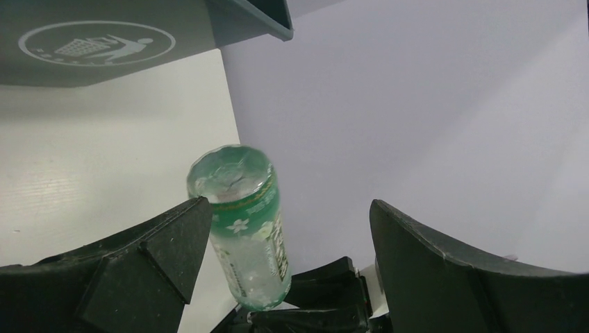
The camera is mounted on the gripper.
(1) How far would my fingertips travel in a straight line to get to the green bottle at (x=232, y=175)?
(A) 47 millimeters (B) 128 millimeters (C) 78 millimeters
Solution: (C)
